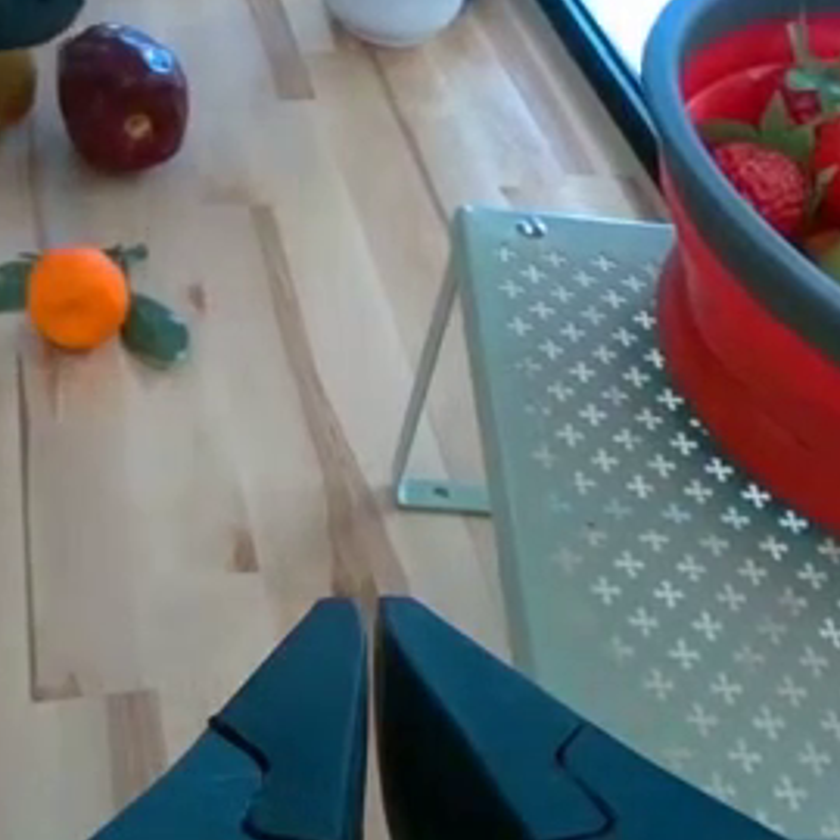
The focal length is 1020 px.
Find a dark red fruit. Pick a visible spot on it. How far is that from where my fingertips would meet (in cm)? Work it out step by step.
Where the fingertips would meet: at (388, 657), depth ≈ 10.9 cm
Dark red fruit: at (122, 82), depth ≈ 48.7 cm
Forward = object depth - fingertip depth = 48.7 - 10.9 = 37.8 cm
Right of the fingertips ≈ -9.1 cm
Down from the fingertips ≈ -21.2 cm
Total distance = √(forward² + right² + down²) = √(37.8² + (-9.1)² + (-21.2)²) = 44.3 cm
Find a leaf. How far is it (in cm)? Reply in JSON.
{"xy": [157, 331], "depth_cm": 45.1}
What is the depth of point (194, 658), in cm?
36.4
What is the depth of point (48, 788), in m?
0.329
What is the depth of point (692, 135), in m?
0.215
